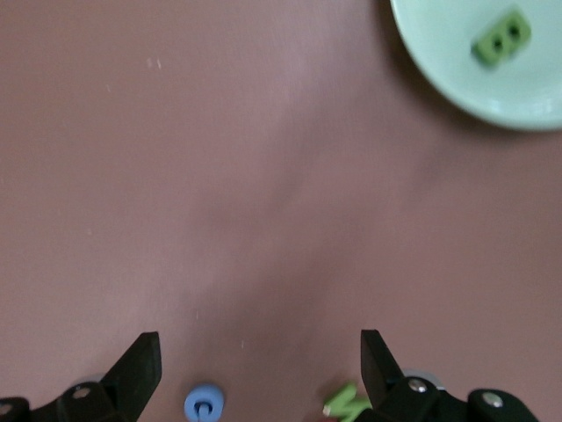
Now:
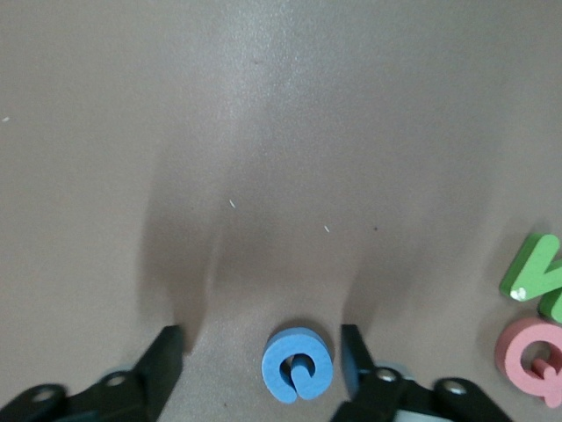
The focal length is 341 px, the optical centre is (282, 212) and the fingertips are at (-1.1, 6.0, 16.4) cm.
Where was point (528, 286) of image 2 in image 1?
[332, 410]
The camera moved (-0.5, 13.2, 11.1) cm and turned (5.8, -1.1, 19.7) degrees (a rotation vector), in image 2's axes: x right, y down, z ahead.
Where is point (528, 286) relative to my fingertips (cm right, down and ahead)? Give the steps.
In image 1: (332, 410)
Lens distortion: small
With the camera's turn undone = (332, 410) rotated by (-5.8, 1.1, -19.7) degrees = (417, 427)
Shift in y = 427 - 286 = 141 px
Pixels from centre = 427 - 212 = 215 px
Depth = (focal length * move down - pixels from centre * move ahead) / shift = (341 * 13.2 - 215 * 11.1) / 141 = (4501.2 - 2386.5) / 141 = 2114.7 / 141 = 15.0 cm
Right of the camera = (x - centre x) * depth / focal length = (528 - 282) * 15.0 / 341 = 10.8 cm
Down from the camera = (y - centre y) * depth / focal length = (286 - 212) * 15.0 / 341 = 3.3 cm
Offset = (right, down, depth) - fingertips = (10.8, 3.3, 15.0) - (-1.1, 6.0, 16.4) = (11.9, -2.7, -1.4) cm
Between the fingers? no
